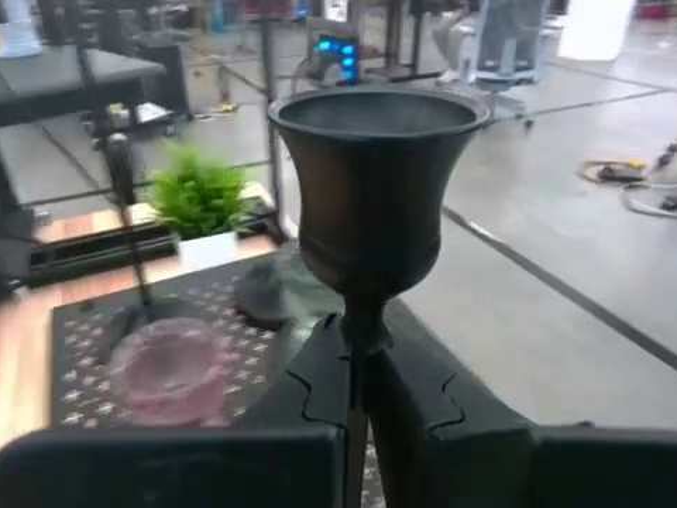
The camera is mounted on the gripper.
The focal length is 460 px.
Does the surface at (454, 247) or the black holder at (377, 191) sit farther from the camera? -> My answer is the surface at (454, 247).
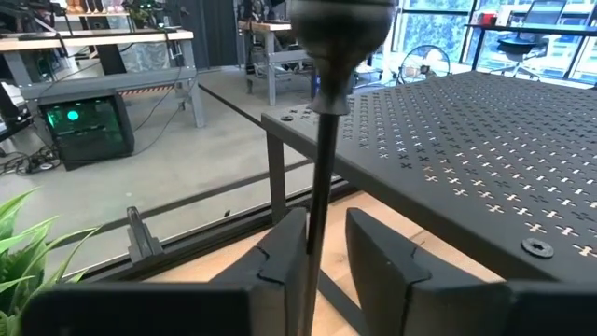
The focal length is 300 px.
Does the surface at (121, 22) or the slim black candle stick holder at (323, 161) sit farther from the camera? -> My answer is the surface at (121, 22).
